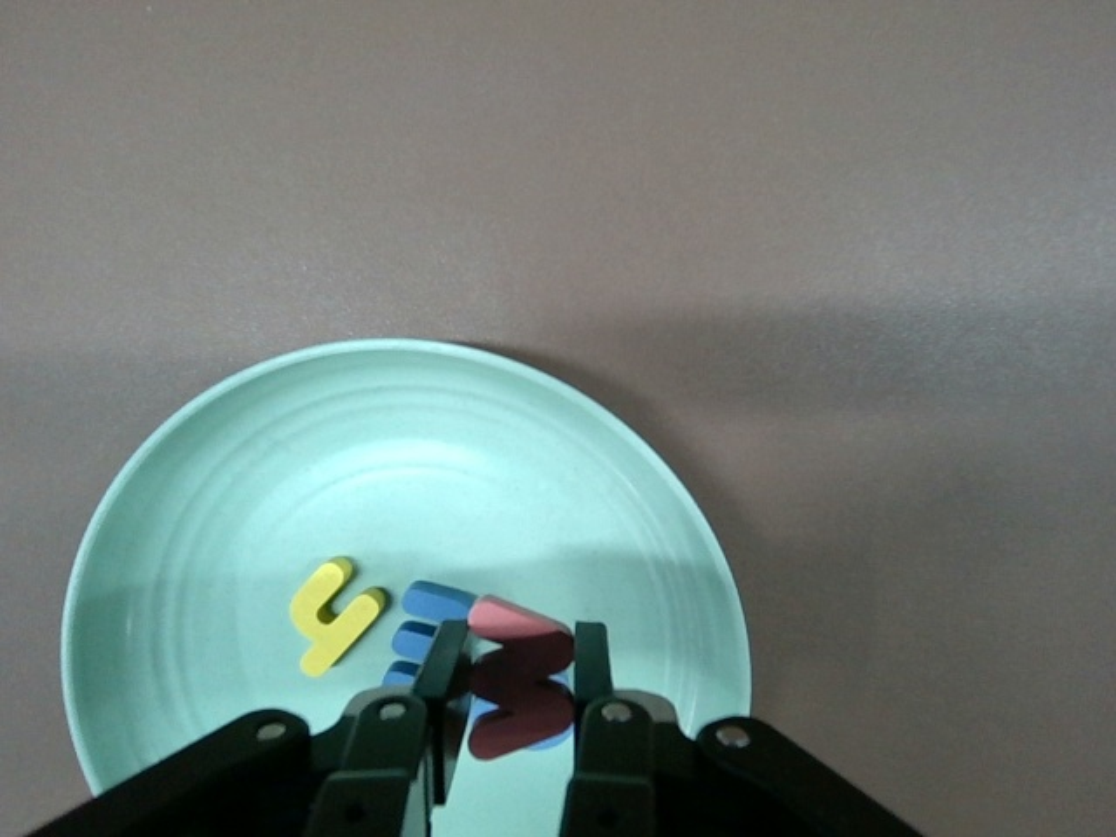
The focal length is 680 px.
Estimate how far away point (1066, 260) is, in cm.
20.1
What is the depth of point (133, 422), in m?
0.215
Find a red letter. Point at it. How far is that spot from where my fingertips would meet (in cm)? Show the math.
Where the fingertips would meet: pixel (521, 681), depth ≈ 16.4 cm
Red letter: pixel (518, 682), depth ≈ 14.5 cm
Ahead = object depth − fingertip depth = 14.5 − 16.4 = -1.9 cm
Right of the fingertips ≈ 0.1 cm
Down from the fingertips ≈ -0.7 cm
Straight-line distance = √(ahead² + right² + down²) = √((-1.9)² + 0.1² + (-0.7)²) = 2.0 cm
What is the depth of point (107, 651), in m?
0.203
